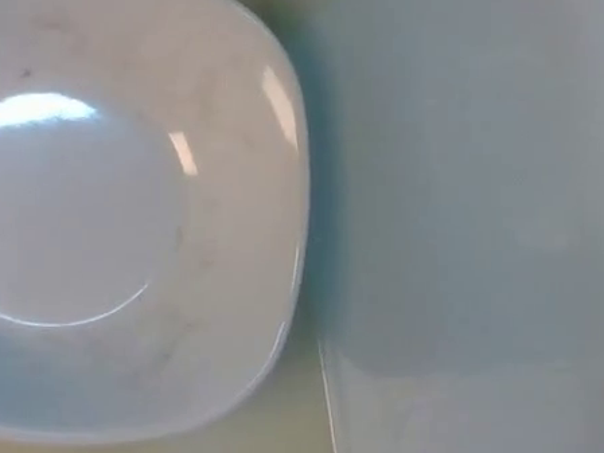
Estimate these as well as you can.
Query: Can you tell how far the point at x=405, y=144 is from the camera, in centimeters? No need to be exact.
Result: About 31 centimeters.
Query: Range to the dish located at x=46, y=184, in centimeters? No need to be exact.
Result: About 33 centimeters.
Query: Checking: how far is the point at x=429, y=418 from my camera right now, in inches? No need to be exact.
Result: About 12 inches.
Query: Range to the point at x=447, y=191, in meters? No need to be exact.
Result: About 0.29 meters.
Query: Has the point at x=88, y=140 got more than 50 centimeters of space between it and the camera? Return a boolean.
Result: False
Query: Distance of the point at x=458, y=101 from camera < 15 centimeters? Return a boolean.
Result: False
